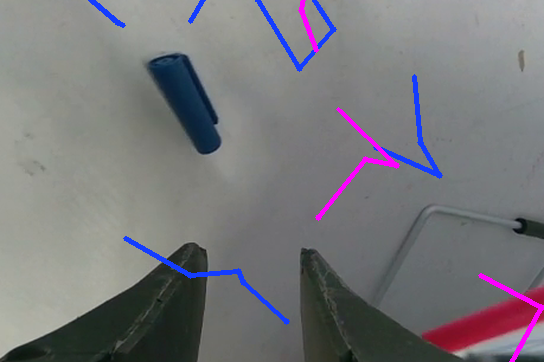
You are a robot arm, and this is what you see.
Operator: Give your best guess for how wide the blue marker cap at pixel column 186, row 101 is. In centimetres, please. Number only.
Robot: 1.4
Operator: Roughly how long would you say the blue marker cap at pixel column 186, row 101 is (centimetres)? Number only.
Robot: 4.2
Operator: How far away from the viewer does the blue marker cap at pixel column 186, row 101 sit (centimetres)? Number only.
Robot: 18.9
